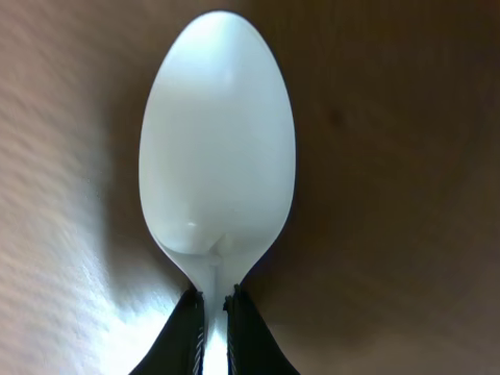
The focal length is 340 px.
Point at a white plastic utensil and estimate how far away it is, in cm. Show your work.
Pixel: (217, 141)
Edges: (140, 189), (292, 196)
Size in the image = sqrt((292 - 140)^2 + (196 - 189)^2) = 152 px
True size: about 3.8 cm
Depth = focal length * true size / size in the image = 340 * 3.8 / 152 = 8.5 cm
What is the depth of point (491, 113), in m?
0.079
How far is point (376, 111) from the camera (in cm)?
8.0
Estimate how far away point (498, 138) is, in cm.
8.1
